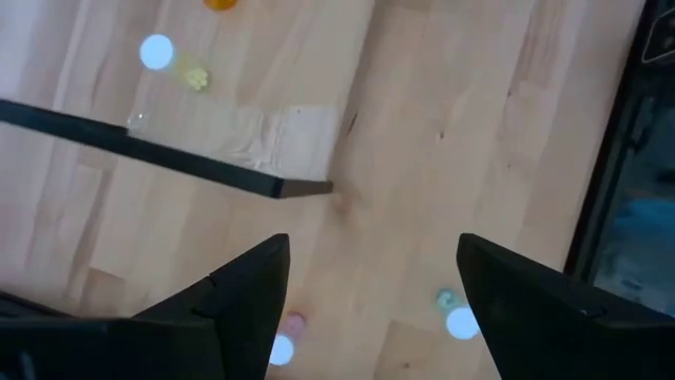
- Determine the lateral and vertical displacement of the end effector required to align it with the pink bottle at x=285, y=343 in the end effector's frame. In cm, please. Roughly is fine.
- Left 6 cm; down 16 cm.
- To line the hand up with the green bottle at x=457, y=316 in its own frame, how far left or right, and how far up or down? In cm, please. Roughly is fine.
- Right 8 cm; down 13 cm.
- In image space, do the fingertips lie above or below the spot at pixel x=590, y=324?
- Above.
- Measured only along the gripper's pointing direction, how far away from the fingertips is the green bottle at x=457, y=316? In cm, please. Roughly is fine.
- Around 13 cm.
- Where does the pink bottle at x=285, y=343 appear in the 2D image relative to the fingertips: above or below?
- Below.
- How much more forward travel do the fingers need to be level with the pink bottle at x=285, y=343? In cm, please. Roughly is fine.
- Around 13 cm.
